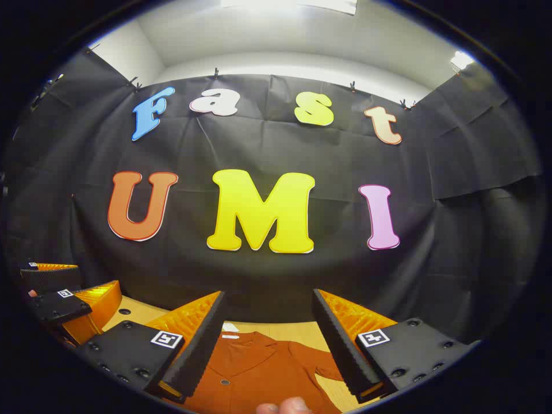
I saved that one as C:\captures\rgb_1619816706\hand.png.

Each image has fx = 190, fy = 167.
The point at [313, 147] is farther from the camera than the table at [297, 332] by 0.18 m.
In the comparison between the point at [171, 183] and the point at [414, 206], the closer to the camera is the point at [171, 183].
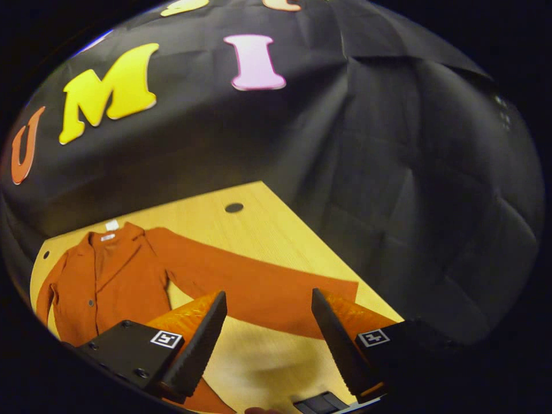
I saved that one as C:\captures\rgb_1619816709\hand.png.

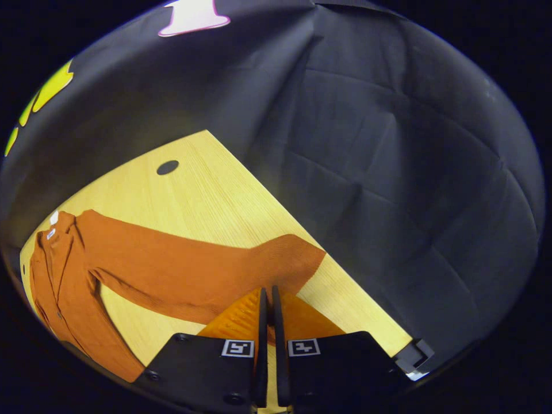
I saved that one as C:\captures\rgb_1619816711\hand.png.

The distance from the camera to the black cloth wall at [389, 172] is 0.44 m.
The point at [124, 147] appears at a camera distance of 0.35 m.
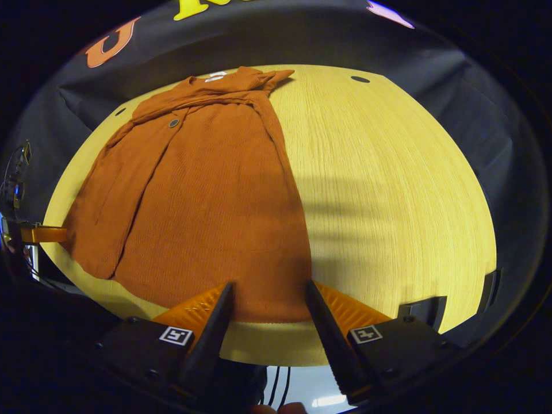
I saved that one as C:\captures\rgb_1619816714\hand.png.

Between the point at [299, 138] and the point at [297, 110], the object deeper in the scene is the point at [297, 110].
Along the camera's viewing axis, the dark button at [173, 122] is 0.25 m out.
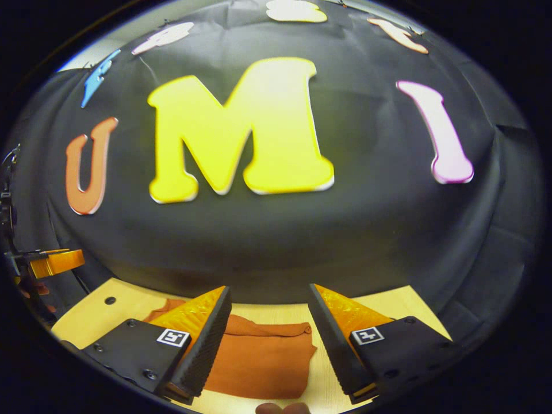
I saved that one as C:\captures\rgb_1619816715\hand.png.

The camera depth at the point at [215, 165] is 0.31 m.
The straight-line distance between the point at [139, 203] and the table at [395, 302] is 0.70 m.
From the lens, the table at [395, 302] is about 0.36 m away.
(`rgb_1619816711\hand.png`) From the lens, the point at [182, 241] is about 0.23 m away.
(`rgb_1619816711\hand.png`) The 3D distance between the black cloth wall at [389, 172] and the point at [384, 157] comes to 0.05 m.
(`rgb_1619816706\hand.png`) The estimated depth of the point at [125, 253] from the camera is 0.51 m.
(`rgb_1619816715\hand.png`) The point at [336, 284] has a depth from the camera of 0.41 m.
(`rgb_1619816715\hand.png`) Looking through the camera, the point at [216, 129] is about 0.29 m away.
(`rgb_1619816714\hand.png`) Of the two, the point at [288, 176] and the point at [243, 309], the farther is the point at [288, 176].
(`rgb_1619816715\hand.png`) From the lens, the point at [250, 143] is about 0.30 m away.
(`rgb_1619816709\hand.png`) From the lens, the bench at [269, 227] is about 0.43 m away.
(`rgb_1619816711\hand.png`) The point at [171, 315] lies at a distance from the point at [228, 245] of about 0.12 m.
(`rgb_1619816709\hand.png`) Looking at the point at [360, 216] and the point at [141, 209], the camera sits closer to the point at [141, 209].
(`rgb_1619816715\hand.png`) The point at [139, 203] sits 0.34 m from the camera.
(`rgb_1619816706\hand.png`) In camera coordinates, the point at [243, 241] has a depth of 0.57 m.
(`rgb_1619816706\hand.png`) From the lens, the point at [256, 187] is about 0.61 m away.
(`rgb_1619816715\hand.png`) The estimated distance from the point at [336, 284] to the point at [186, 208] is 0.40 m.
